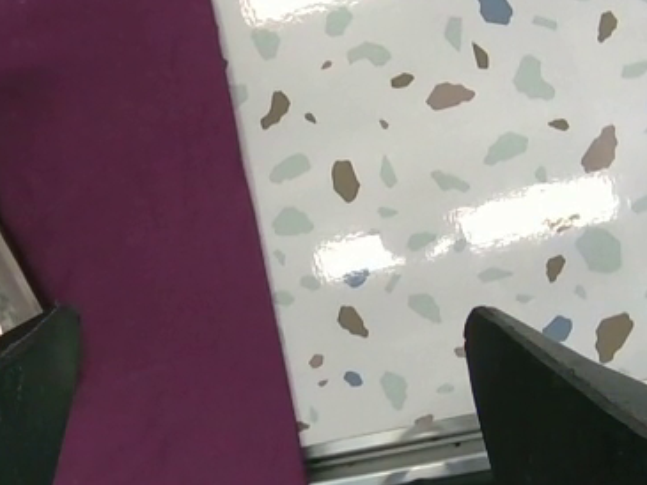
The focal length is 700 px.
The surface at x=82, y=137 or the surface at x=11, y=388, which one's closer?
The surface at x=11, y=388

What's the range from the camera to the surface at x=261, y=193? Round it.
34 centimetres

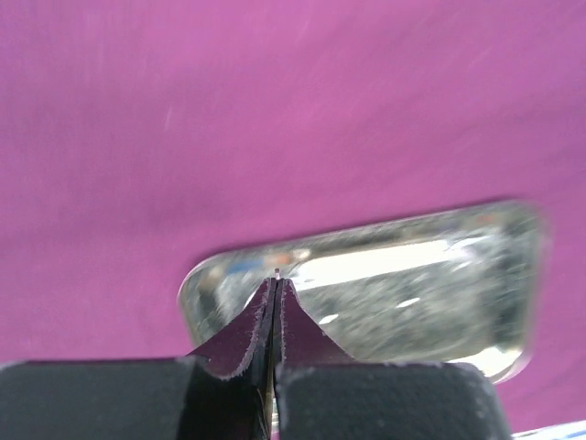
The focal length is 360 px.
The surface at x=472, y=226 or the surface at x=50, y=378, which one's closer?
The surface at x=50, y=378

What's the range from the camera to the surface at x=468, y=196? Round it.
23 centimetres

